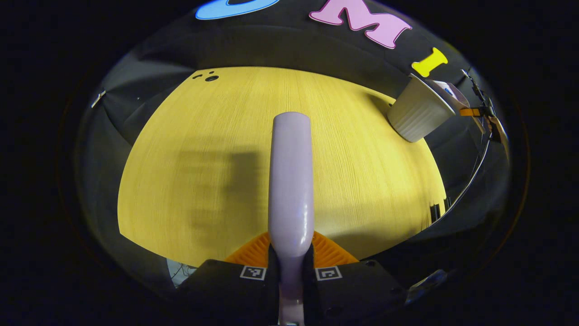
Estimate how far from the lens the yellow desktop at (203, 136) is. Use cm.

That's 26.3 cm.

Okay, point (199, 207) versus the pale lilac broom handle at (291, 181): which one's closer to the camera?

I'd say the pale lilac broom handle at (291, 181).

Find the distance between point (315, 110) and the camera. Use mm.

Roughly 359 mm.

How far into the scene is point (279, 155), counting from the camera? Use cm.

It's roughly 11.7 cm from the lens.

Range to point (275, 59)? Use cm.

Approximately 43.1 cm.

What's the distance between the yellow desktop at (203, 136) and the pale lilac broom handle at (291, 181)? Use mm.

Somewhere around 254 mm.

